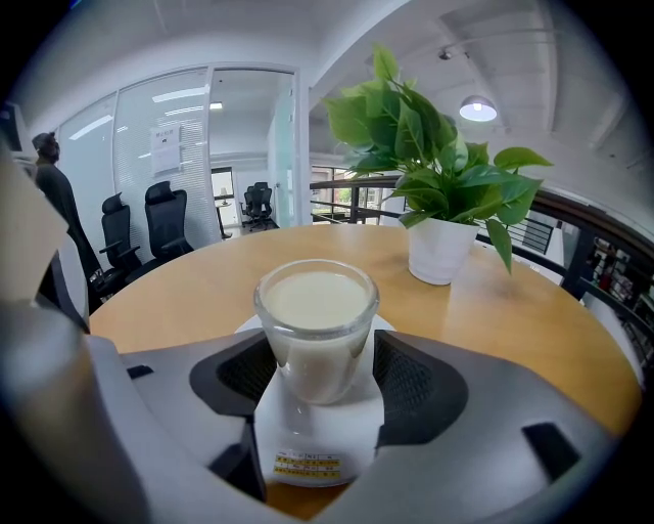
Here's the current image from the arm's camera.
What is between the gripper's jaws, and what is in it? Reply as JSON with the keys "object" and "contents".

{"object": "clear cup", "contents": "creamy white liquid"}

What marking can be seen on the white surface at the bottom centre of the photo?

There is a yellow label with dark print on it.

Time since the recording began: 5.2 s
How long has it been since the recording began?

It has been 5.2 seconds since the recording began.

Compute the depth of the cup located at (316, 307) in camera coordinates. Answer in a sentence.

From the viewpoint of this photo, the cup located at (316, 307) is 65 mm away.

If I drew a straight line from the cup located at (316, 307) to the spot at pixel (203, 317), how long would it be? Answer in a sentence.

The estimated distance from the spot at pixel (203, 317) to the cup located at (316, 307) is 172 mm.

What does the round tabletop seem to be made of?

Light-coloured wood or wood laminate

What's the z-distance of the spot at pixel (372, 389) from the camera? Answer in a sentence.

The spot at pixel (372, 389) sits 83 mm from the camera.

